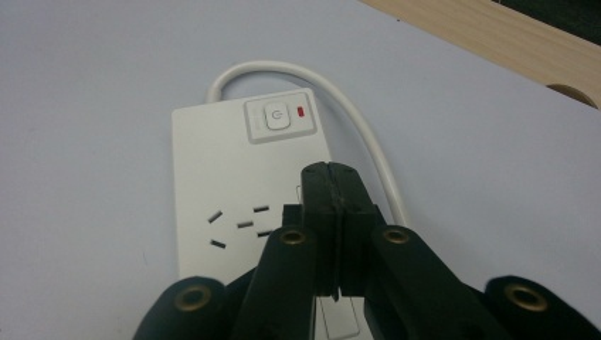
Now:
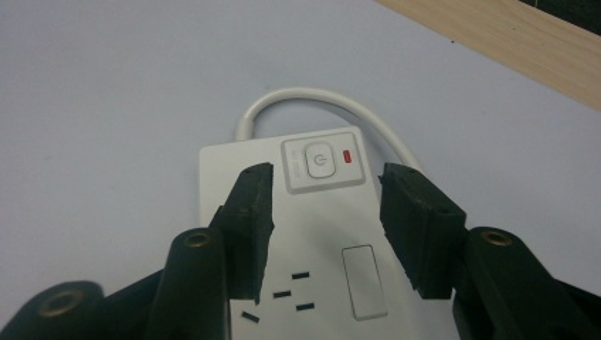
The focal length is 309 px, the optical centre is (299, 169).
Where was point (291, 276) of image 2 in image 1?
[252, 210]
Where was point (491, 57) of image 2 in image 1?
[431, 33]
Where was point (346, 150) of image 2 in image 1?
[300, 107]
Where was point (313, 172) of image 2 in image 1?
[271, 124]
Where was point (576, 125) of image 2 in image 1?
[501, 87]
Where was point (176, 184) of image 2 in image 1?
[152, 147]
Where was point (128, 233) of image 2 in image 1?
[109, 189]
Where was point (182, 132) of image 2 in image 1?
[157, 103]
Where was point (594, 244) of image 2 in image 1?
[513, 182]
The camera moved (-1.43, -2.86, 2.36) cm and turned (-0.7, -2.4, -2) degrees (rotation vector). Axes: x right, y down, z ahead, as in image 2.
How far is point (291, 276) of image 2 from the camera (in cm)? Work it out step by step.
Match in image 1: (252, 210)
Lens distortion: small
With the camera's turn undone = (252, 210) rotated by (0.7, 2.4, 2) degrees = (264, 205)
Shift in y = 205 - 276 = -71 px
Pixels from centre = 205 - 169 = 36 px
Depth = (focal length * move down - pixels from centre * move ahead) / shift = (309 * (-2.86) - 36 * 2.36) / (-71) = (-883.74 - 84.96) / (-71) = -968.7 / (-71) = 13.6 cm
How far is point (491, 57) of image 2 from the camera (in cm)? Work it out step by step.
Match in image 1: (431, 33)
Lens distortion: small
With the camera's turn undone = (431, 33) rotated by (0.7, 2.4, 2) degrees = (452, 31)
Shift in x = 452 - 491 = -39 px
Pixels from centre = 452 - 299 = 153 px
Depth = (focal length * move right - pixels from centre * move ahead) / shift = (309 * (-1.43) - 153 * 2.36) / (-39) = (-441.87 - 361.08) / (-39) = -802.95 / (-39) = 20.6 cm
